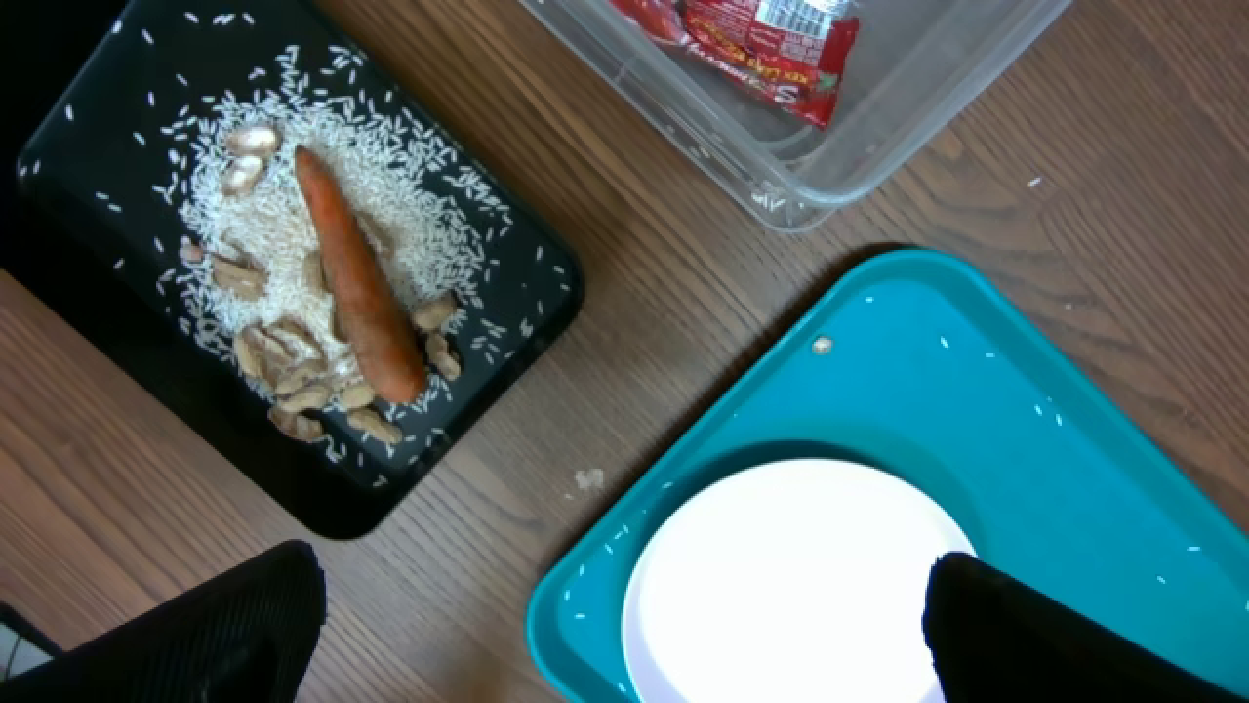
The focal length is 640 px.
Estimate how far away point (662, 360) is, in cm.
32.4
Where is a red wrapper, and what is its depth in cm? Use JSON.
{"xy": [777, 41], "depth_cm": 27.3}
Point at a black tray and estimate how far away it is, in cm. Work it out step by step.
Position in the image: (67, 235)
Opposite edges: (108, 353), (377, 68)
Apparent span = √((377 − 108)² + (353 − 68)²) = 392 px
Real span ≈ 19.3 cm
Depth = focal length × real span / apparent span = 640 × 19.3 / 392 = 31.5 cm
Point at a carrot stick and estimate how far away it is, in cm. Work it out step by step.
Position in the image: (379, 332)
Opposite edges: (296, 149), (409, 401)
Apparent span = √((409 − 296)² + (401 − 149)²) = 276 px
Real span ≈ 13.3 cm
Depth = focal length × real span / apparent span = 640 × 13.3 / 276 = 30.8 cm
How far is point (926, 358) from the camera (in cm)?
31.4
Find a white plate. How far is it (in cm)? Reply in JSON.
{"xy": [777, 584], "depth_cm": 33.3}
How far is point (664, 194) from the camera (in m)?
0.309
